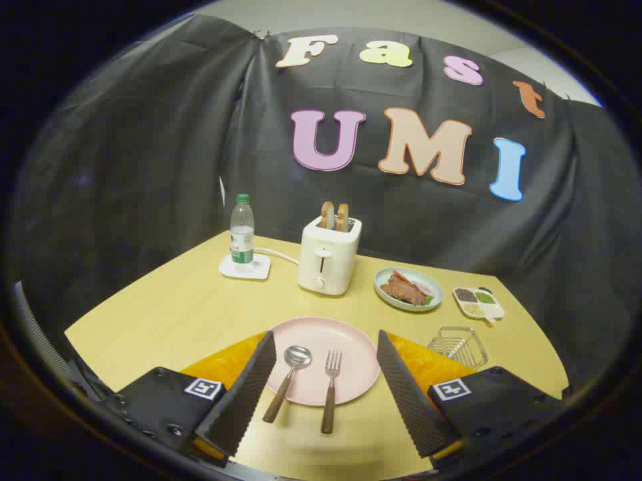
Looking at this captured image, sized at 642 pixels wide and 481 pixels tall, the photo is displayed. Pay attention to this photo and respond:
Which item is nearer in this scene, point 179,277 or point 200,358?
point 200,358

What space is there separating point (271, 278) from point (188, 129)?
744mm

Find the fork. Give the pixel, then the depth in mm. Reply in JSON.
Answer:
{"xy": [330, 389], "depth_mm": 247}

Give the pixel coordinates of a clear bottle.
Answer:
[241,233]

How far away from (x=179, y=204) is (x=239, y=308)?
1.975 ft

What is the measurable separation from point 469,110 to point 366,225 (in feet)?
2.475

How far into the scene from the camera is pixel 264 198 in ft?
3.053

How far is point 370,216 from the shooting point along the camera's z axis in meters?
0.851

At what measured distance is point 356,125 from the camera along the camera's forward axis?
0.735 meters

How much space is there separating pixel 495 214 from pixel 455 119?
0.482 metres

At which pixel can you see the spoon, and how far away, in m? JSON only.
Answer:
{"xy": [287, 383], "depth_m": 0.237}

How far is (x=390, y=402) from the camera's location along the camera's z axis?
0.749 feet

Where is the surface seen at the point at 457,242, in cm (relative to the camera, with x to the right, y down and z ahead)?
(56.3, 0.2, 78.1)

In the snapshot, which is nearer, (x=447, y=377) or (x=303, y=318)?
(x=447, y=377)

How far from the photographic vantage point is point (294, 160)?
2.776 ft

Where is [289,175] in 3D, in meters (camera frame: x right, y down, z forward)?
(-0.132, -0.312, 0.872)

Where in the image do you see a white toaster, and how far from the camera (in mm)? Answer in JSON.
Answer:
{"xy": [330, 260], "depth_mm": 475}

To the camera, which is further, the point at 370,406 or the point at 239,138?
the point at 239,138

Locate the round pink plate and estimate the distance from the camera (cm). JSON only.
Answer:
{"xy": [337, 341], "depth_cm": 35.6}

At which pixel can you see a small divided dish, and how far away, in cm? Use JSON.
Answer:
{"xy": [479, 303], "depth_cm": 47.8}

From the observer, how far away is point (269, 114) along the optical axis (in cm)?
79.6

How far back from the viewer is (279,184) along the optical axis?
0.896m

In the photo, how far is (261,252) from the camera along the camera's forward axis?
2.275ft
